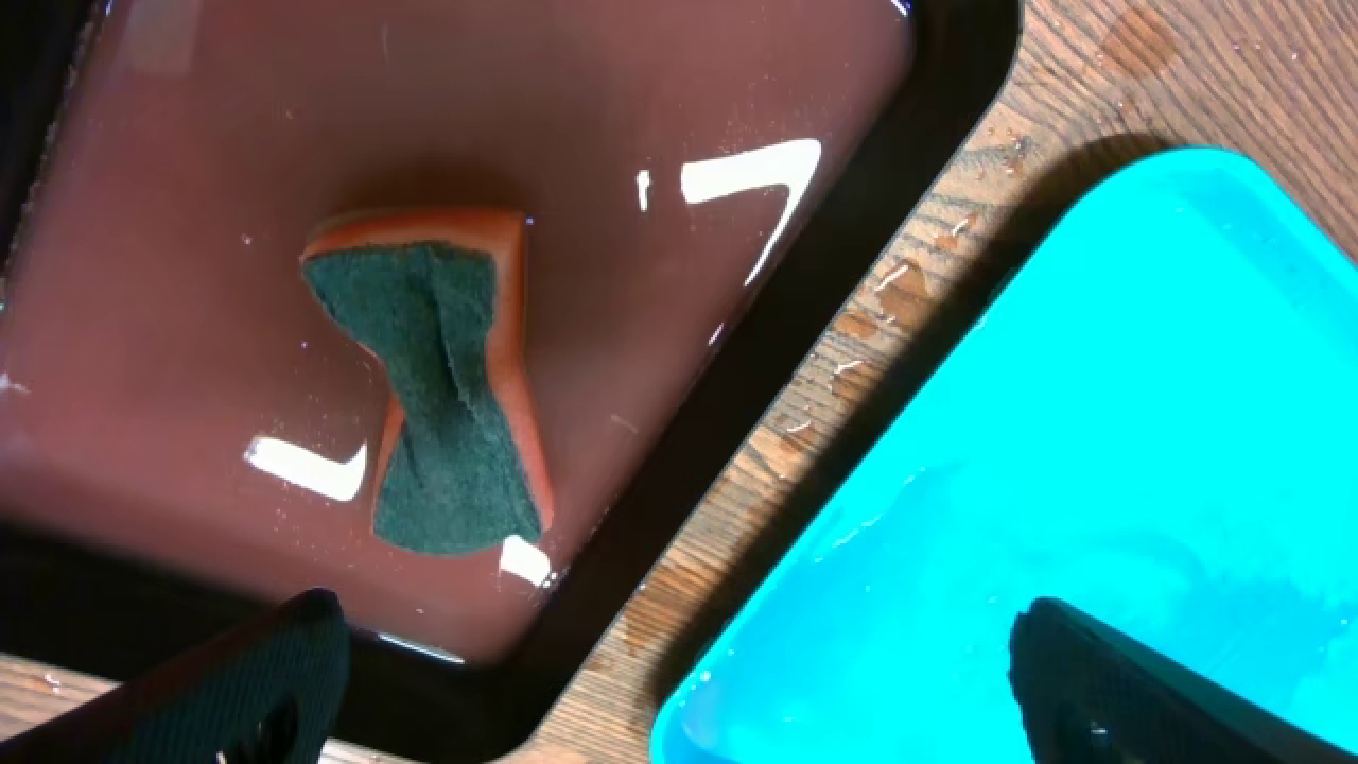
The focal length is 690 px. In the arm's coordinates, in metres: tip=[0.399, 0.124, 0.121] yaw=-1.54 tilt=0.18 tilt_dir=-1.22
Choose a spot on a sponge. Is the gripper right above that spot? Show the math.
Sponge: at (412, 274)
Going straight down, the gripper lands at: (609, 339)
Error right in the picture: about -0.047 m
Error up in the picture: about 0.028 m
Picture right, in the arm's axes = (cos(yaw), sin(yaw)) = (cos(-1.54), sin(-1.54)) = (0.031, -1.000)
Picture up, in the arm's axes = (-sin(yaw), cos(yaw)) = (1.000, 0.031)
Move = error right * picture right + error up * picture up = -0.047 * (0.031, -1.000) + 0.028 * (1.000, 0.031) = (0.027, 0.048) m
New position = tip + move = (0.399, 0.124) + (0.027, 0.048) = (0.426, 0.172) m
Distance to move = sqrt(0.027^2 + 0.048^2) = 0.055 m
Lined up (within 0.02 m)? 0.055 >= 0.02, so no
